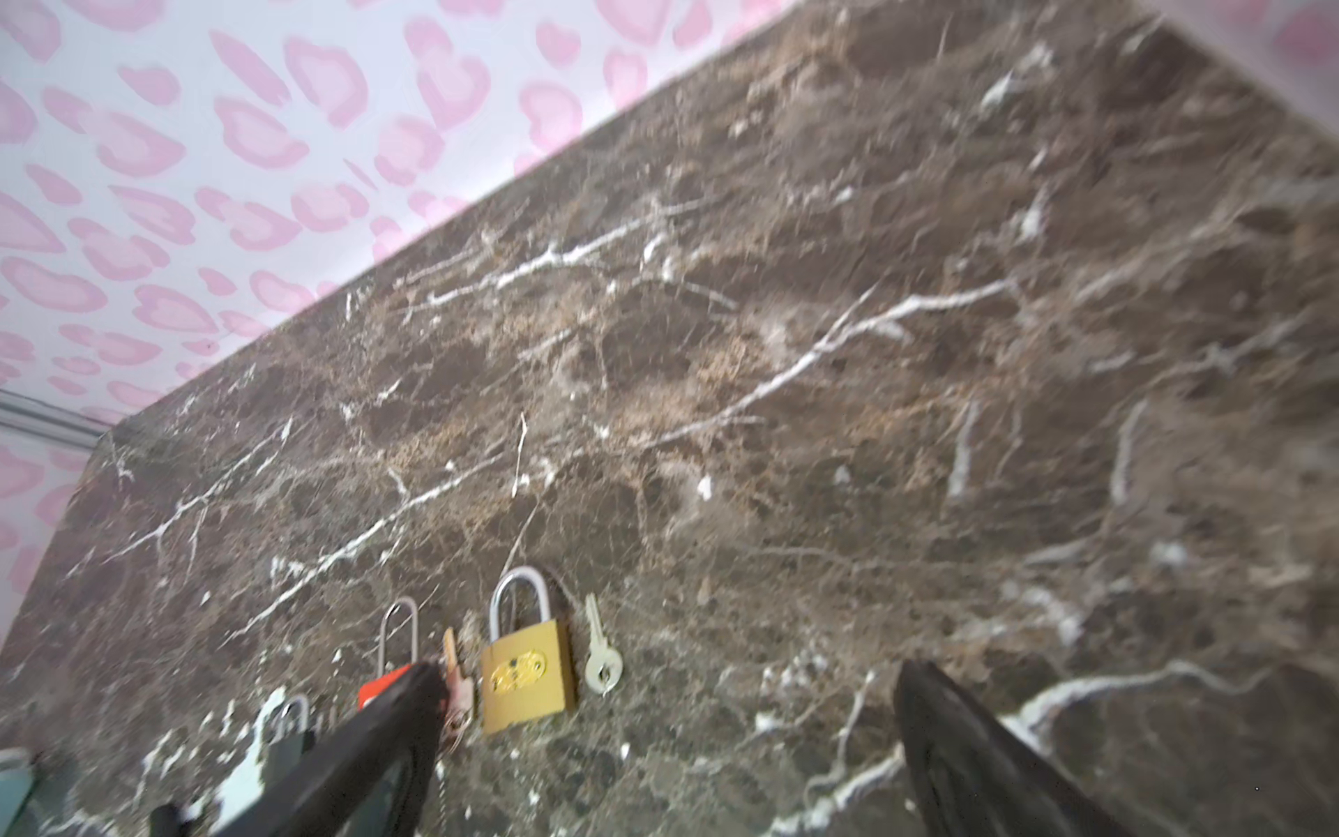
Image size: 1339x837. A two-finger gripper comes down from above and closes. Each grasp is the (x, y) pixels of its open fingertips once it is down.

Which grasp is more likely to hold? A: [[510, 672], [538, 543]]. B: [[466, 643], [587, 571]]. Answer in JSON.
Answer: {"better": "B", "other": "finger_hits_object"}

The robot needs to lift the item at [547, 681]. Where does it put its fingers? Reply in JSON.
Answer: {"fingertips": [[474, 665], [584, 619]]}

